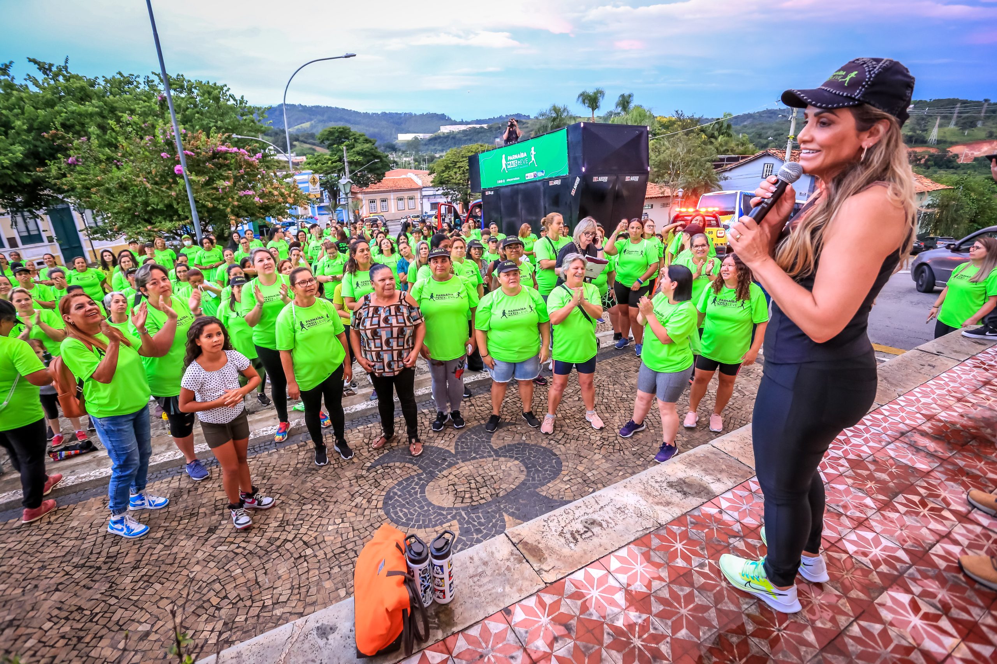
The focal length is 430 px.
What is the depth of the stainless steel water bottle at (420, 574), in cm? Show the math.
Edges: (416, 535), (424, 605)
Real span ≈ 37.6 cm
Span in the image = √((424 - 416)² + (605 - 535)²) = 70 px
Depth = focal length · real span / span in the image = 430 · 37.6 / 70 = 231.0 cm
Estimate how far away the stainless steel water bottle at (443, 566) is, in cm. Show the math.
Edges: (442, 531), (442, 604)
Real span ≈ 38.3 cm
Span in the image = 604 - 531 = 73 px
Depth = focal length · real span / span in the image = 430 · 38.3 / 73 = 225.6 cm
